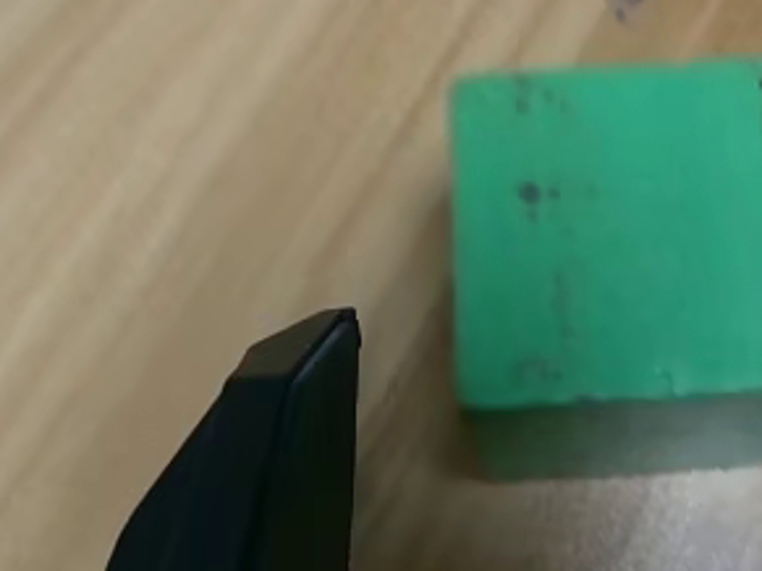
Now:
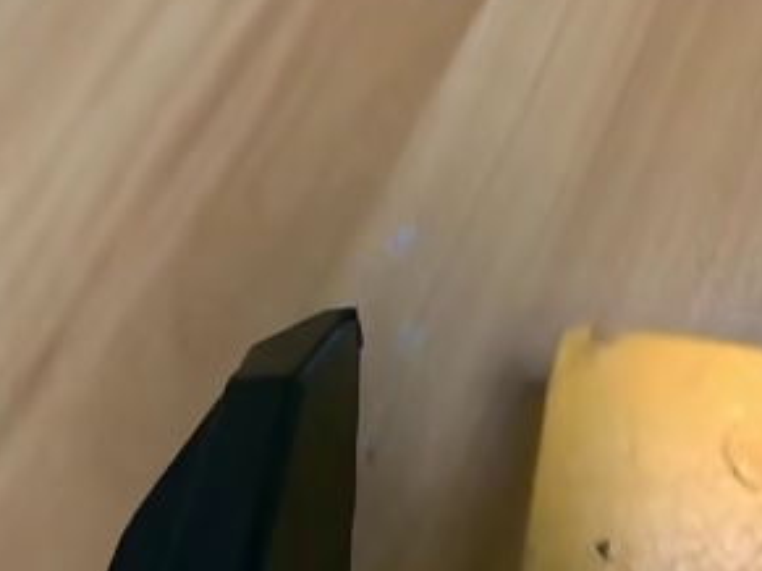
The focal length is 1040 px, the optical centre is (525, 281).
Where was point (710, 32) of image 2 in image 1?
out of view
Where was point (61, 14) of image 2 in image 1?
[174, 334]
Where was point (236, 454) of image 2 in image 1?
on the gripper
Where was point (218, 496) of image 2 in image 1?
on the gripper
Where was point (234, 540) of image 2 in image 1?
on the gripper
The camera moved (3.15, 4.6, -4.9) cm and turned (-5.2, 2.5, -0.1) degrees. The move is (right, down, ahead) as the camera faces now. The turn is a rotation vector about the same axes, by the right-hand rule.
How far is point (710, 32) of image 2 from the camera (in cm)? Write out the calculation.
Same point in image 1: out of view, so can't triangulate
Depth ≈ 20.4 cm
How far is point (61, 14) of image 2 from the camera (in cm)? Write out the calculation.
Same point in image 1: (174, 334)
Lens distortion: small
With the camera's turn undone = (174, 334) rotated by (5.2, -2.5, 0.1) degrees = (123, 239)
Shift in y = 239 - 14 = 225 px
Pixels from centre = 239 - 281 = -42 px
Depth = (focal length × move down - pixels from centre × move ahead) / shift = (1040 × 4.6 - (-42) × (-4.9)) / 225 = (4784 - 205.8) / 225 = 4578.2 / 225 = 20.3 cm
